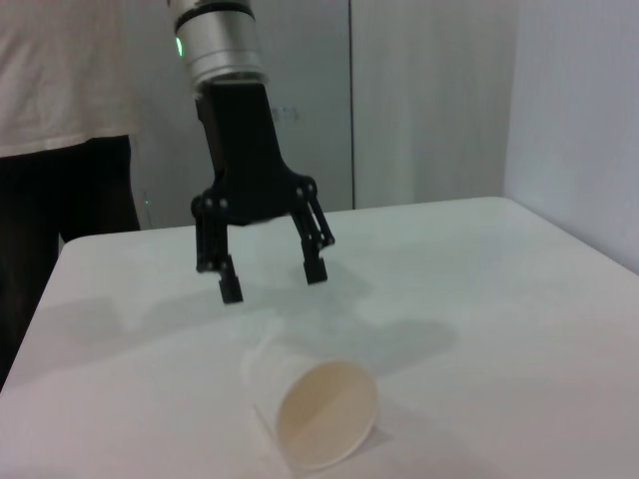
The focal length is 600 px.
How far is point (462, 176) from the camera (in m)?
1.300
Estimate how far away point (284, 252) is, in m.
0.701
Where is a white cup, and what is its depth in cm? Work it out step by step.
Location: (314, 399)
Endpoints: (265, 424), (357, 366)
Apparent span = √((357 - 265)² + (424 - 366)²) = 109 px
Physical span ≈ 8.0 cm
Distance from the camera = focal length × physical span / apparent span = 600 × 8.0 / 109 = 44.0 cm
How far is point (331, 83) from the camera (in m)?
1.914
